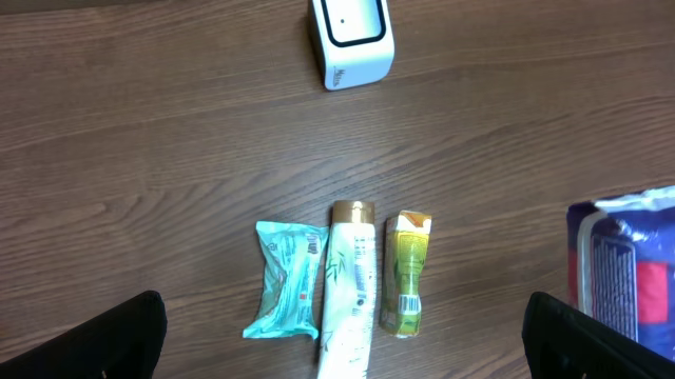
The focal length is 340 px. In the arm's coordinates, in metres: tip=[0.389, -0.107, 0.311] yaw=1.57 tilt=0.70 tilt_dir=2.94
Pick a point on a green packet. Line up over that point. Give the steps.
Green packet: at (291, 241)
Spot straight below the gripper: (294, 279)
Offset right in the image ≈ -0.005 m
Offset up in the image ≈ 0.041 m
Image right, in the arm's axes = (cos(yaw), sin(yaw)) = (cos(1.57), sin(1.57)) = (0.001, 1.000)
Image up, in the arm's axes = (-sin(yaw), cos(yaw)) = (-1.000, 0.001)
Move = offset right × image right + offset up × image up = -0.005 × (0.001, 1.000) + 0.041 × (-1.000, 0.001) = (-0.041, -0.005) m
New position = tip + move = (0.389, -0.107) + (-0.041, -0.005) = (0.348, -0.112) m
Distance to move = √((-0.041)² + (-0.005)²) = 0.041 m
Already lined up (within 0.02 m)? 0.041 ≥ 0.02, so no
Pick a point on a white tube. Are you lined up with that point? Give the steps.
White tube: at (350, 294)
Spot straight below the gripper: (294, 279)
Offset right in the image ≈ 0.060 m
Offset up in the image ≈ -0.015 m
Image right, in the arm's axes = (cos(yaw), sin(yaw)) = (cos(1.57), sin(1.57)) = (0.001, 1.000)
Image up, in the arm's axes = (-sin(yaw), cos(yaw)) = (-1.000, 0.001)
Move = offset right × image right + offset up × image up = 0.060 × (0.001, 1.000) + (-0.015) × (-1.000, 0.001) = (0.015, 0.060) m
New position = tip + move = (0.389, -0.107) + (0.015, 0.060) = (0.404, -0.047) m
Distance to move = √(0.015² + 0.060²) = 0.062 m
Lined up (within 0.02 m)? 0.062 ≥ 0.02, so no
